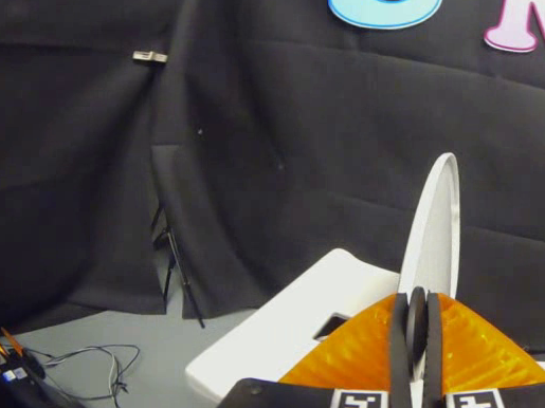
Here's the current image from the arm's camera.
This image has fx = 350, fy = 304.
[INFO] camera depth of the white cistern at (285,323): 38 cm
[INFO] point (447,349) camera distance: 9 cm
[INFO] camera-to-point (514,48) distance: 51 cm
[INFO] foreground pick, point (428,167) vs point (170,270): point (428,167)
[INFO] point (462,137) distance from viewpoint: 63 cm
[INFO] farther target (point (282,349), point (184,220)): point (184,220)
